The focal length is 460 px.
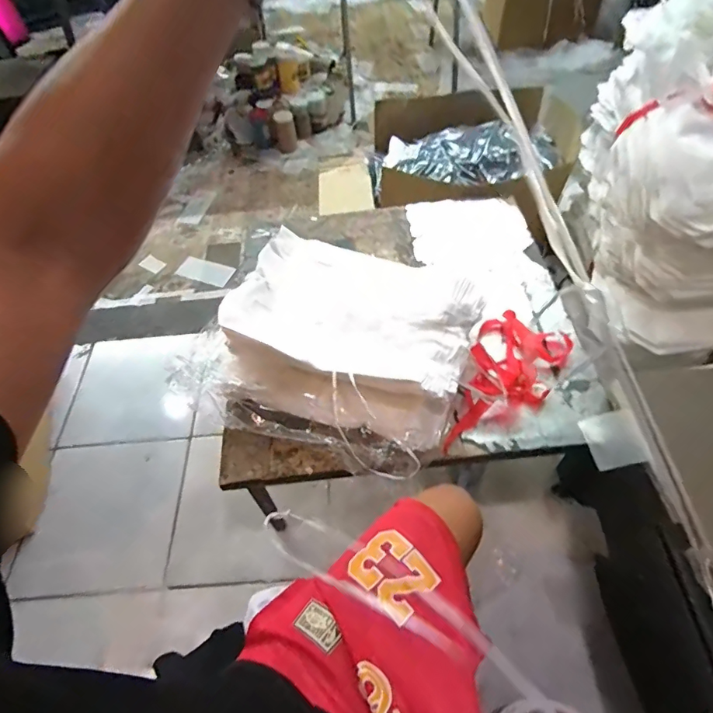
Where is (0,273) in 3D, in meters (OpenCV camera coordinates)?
(-0.199, -0.047, 0.257)

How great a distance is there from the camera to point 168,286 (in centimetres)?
182.8

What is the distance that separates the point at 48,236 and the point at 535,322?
3.022 ft

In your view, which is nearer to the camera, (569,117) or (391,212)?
(391,212)

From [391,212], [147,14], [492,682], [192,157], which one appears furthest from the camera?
[192,157]

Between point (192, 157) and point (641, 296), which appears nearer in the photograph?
point (641, 296)

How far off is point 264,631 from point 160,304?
146.3 centimetres

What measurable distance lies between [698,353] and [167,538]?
4.486ft

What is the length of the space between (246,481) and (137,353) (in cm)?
98.0

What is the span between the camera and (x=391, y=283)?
0.91 metres

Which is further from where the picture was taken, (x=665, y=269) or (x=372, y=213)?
(x=372, y=213)

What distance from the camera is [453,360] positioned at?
82.6 centimetres

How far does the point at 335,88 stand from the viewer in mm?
2363

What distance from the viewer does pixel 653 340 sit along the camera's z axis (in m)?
1.12

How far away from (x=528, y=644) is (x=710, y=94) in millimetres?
1233

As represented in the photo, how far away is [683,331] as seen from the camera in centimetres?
109.5

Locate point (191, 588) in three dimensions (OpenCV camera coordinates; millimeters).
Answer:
(-396, 556, 1106)

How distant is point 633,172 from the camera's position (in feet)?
3.36

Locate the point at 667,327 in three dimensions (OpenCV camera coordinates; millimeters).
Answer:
(746, -70, 1105)

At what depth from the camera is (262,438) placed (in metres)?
0.88

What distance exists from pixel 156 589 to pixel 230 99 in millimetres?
2239

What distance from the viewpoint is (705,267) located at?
1.04 metres

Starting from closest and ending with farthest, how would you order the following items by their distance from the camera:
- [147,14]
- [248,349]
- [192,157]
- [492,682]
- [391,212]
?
[147,14] → [248,349] → [492,682] → [391,212] → [192,157]
